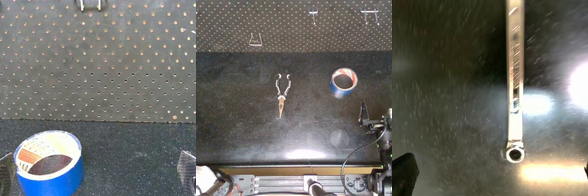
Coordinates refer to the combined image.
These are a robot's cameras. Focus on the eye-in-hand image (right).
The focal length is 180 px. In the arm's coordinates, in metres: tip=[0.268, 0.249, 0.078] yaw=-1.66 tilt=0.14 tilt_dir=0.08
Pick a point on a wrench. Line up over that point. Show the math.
Wrench: at (514, 81)
Where the gripper would land: (504, 112)
Gap right in the picture ~ 0.008 m
Gap up in the picture ~ 0.030 m
Picture right, in the arm's axes = (cos(yaw), sin(yaw)) = (cos(-1.66), sin(-1.66)) = (-0.089, -0.996)
Picture up, in the arm's axes = (-sin(yaw), cos(yaw)) = (0.996, -0.089)
Move = gap right * picture right + gap up * picture up = 0.008 * (-0.089, -0.996) + 0.030 * (0.996, -0.089) = (0.029, -0.011) m
Target = tip + move = (0.268, 0.249) + (0.029, -0.011) = (0.297, 0.238) m
Length of the move = sqrt(0.029**2 + (-0.011)**2) = 0.031 m
Lined up before the move (within 0.02 m)? 0.031 >= 0.02, so no
